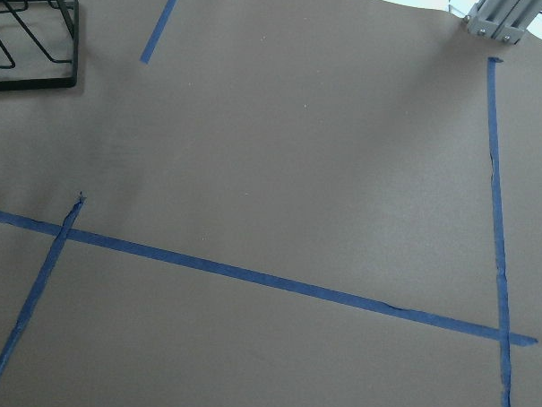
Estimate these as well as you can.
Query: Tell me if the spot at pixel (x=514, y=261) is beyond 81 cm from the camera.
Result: nope
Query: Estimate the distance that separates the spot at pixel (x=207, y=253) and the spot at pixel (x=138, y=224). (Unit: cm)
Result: 6.8
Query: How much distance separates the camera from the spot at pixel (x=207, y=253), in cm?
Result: 37.0
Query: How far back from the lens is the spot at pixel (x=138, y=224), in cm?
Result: 37.4
